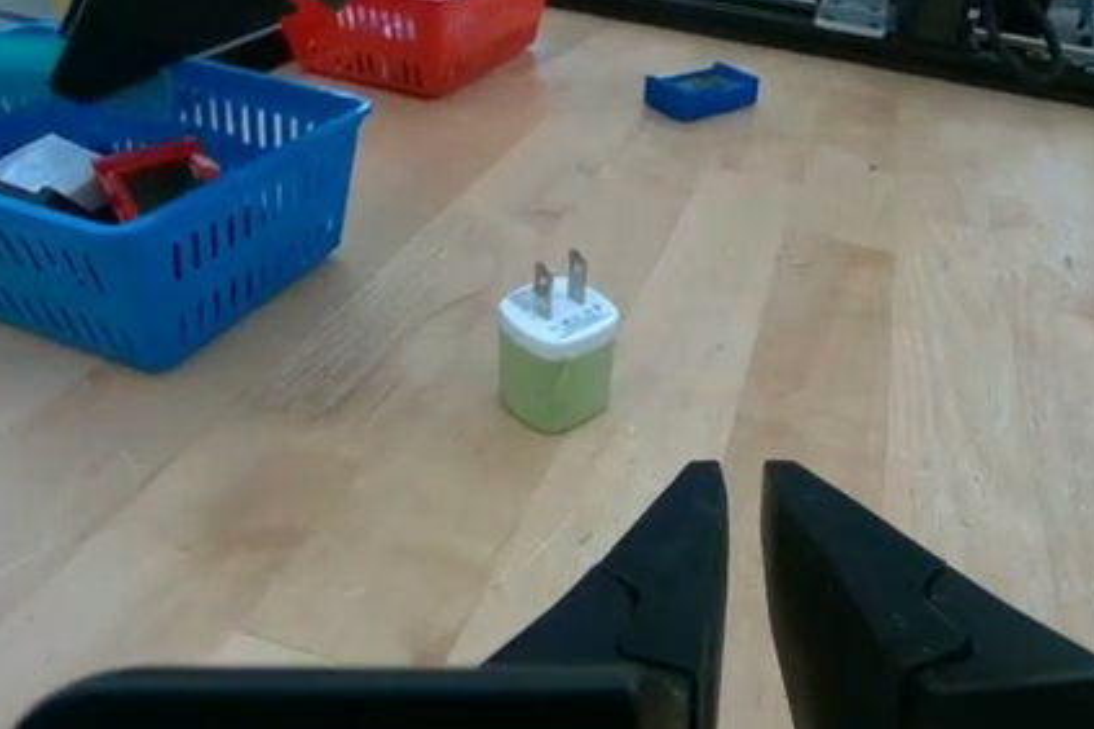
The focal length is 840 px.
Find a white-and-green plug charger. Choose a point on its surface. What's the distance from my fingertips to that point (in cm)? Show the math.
Where the fingertips would meet: pixel (738, 490), depth ≈ 11.0 cm
White-and-green plug charger: pixel (557, 358), depth ≈ 23.3 cm
Forward = object depth − fingertip depth = 23.3 − 11.0 = 12.3 cm
Right of the fingertips ≈ -3.9 cm
Down from the fingertips ≈ -1.5 cm
Distance = √(forward² + right² + down²) = √(12.3² + (-3.9)² + (-1.5)²) = 13.0 cm
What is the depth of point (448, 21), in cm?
42.9
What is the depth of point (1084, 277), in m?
0.37
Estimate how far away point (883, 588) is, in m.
0.07
